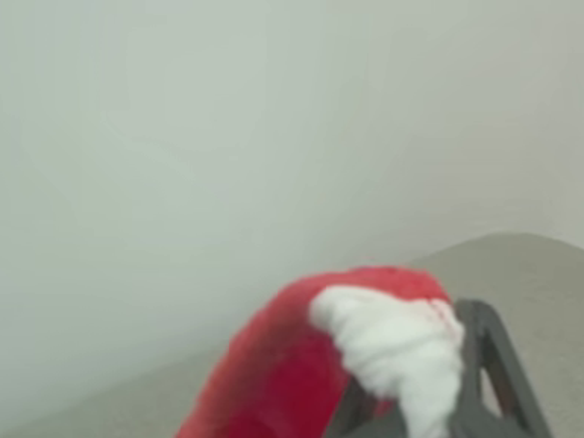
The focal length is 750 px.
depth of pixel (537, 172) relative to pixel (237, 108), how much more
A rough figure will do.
11 in
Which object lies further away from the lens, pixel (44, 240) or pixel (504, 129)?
Pixel (504, 129)
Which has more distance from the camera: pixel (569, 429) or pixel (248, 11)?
Pixel (248, 11)
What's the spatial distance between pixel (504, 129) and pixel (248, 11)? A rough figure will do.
15 in
